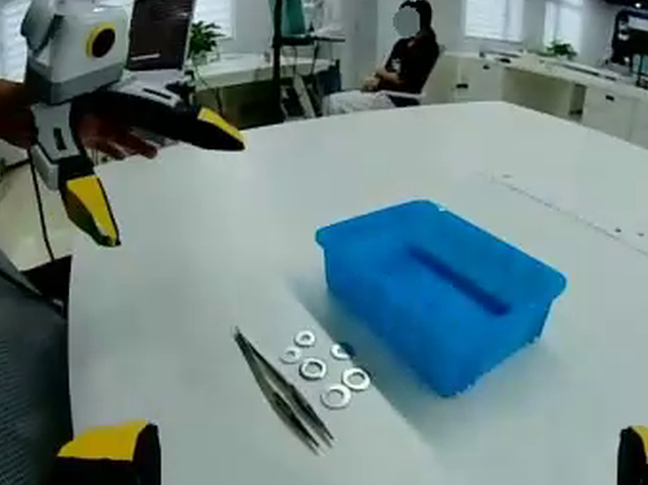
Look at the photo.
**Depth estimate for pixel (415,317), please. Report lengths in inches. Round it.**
Maybe 9 inches.

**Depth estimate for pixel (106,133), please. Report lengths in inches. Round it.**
Maybe 11 inches.

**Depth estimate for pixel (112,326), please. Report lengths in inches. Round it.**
Maybe 12 inches.

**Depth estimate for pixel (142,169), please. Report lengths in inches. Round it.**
Maybe 26 inches.

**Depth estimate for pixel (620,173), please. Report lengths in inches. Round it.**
Maybe 24 inches.

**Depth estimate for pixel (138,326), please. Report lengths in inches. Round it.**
Maybe 12 inches.

